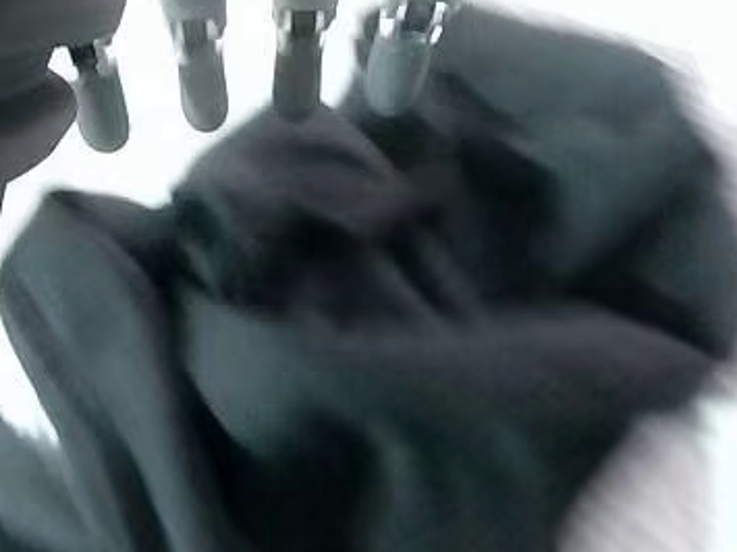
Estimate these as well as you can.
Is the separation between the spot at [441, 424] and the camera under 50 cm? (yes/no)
Yes.
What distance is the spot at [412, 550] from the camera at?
In camera coordinates, the spot at [412, 550] has a depth of 21.5 cm.
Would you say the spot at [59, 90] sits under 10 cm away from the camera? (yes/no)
Yes.
